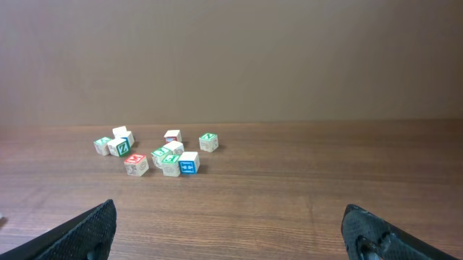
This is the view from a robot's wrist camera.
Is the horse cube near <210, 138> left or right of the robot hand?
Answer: left
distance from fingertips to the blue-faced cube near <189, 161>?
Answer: 0.342 m
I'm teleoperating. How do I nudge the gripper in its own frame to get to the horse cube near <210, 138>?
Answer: left 0.043 m, down 0.154 m and forward 0.377 m
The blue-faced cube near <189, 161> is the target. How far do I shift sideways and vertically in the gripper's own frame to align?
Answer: left 0.075 m and down 0.159 m
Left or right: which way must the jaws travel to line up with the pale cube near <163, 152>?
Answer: left
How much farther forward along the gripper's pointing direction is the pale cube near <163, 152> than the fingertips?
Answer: 0.330 m
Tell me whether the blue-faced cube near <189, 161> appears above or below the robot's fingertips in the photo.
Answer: above
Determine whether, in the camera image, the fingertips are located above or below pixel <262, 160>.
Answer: below
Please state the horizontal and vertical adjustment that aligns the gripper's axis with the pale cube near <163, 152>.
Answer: left 0.132 m and down 0.161 m
